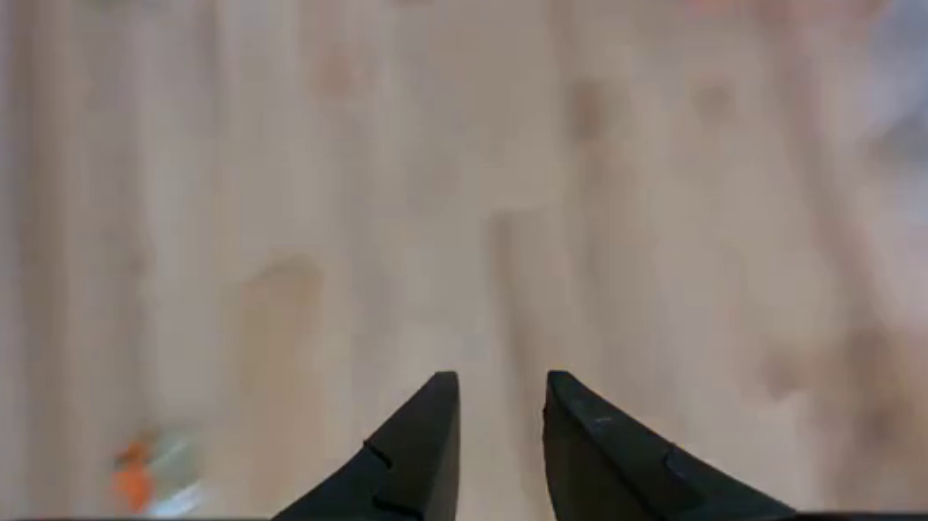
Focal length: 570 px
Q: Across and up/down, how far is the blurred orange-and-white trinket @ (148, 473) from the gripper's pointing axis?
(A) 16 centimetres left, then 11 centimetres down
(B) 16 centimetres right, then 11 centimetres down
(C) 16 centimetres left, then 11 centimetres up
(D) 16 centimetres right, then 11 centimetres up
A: A
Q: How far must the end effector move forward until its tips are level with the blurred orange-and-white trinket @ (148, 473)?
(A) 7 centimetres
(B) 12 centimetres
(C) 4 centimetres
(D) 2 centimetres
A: B
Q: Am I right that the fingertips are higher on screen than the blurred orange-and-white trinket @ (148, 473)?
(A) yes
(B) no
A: A
